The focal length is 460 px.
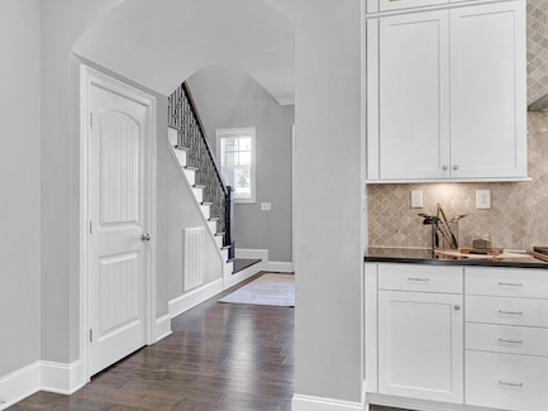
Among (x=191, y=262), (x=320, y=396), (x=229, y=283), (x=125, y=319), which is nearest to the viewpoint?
(x=320, y=396)

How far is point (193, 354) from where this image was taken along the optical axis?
3.66 m

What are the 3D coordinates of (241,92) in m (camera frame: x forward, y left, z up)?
(8.13, 0.60, 2.01)

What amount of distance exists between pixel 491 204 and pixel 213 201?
4.11 meters

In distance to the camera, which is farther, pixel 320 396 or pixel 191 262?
pixel 191 262

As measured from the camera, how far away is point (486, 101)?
2.85 m

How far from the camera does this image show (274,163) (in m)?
7.99

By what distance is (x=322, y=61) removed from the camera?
2.56 m

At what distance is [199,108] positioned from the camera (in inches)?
327

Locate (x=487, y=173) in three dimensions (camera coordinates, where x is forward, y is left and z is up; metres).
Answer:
(2.86, -1.28, 0.19)

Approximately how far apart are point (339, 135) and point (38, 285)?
219cm

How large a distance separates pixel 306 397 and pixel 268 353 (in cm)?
125

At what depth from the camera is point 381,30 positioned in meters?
2.93

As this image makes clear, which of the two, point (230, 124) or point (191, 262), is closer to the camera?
point (191, 262)

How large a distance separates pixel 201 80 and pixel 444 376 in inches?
271

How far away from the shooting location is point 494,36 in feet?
9.25

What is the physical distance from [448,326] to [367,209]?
988mm

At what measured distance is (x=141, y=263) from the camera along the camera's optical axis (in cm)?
378

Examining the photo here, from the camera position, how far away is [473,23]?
2840 millimetres

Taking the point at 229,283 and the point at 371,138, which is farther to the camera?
the point at 229,283

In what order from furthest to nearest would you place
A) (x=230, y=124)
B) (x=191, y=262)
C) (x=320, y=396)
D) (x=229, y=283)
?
(x=230, y=124) → (x=229, y=283) → (x=191, y=262) → (x=320, y=396)

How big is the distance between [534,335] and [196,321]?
3.06 m

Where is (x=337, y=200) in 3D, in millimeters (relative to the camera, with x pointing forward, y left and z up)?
(2526, -340, 28)
